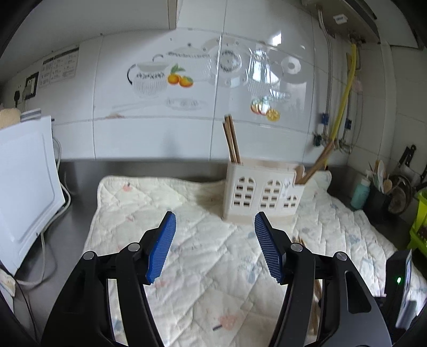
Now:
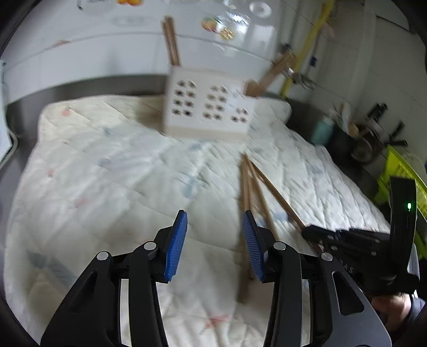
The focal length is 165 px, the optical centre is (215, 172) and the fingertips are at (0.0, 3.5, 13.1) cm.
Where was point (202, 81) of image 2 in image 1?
[260, 178]
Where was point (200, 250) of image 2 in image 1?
[261, 321]
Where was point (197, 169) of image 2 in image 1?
[257, 257]
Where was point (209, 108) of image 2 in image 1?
[265, 199]
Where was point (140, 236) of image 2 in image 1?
[217, 314]
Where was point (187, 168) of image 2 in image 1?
[249, 256]
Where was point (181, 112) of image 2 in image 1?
[240, 203]
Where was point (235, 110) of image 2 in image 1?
[287, 198]
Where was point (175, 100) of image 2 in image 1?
[235, 194]
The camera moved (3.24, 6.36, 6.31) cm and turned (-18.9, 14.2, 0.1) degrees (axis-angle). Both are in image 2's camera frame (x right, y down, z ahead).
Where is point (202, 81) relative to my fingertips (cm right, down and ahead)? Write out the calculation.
Same point in image 1: (260, 178)
Lens distortion: too large to triangulate
Depth by eye: about 26.5 cm
Right of the camera: about -2.3 cm
Down from the camera: about -16.4 cm
From the fingertips = (right, down, depth) - fingertips = (-2.3, -16.4, 26.5) - (0.0, 3.5, 13.1) = (-2.3, -19.9, 13.4) cm
Between the fingers? no
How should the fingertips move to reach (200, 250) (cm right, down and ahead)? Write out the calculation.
Same point in image 1: (261, 321)
Lens distortion: too large to triangulate
Depth by eye: about 15.4 cm
Right of the camera: about -1.5 cm
Down from the camera: about 7.9 cm
From the fingertips = (right, down, depth) - fingertips = (-1.5, 7.9, 15.4) - (0.0, 3.5, 13.1) = (-1.5, 4.4, 2.3) cm
Between the fingers? no
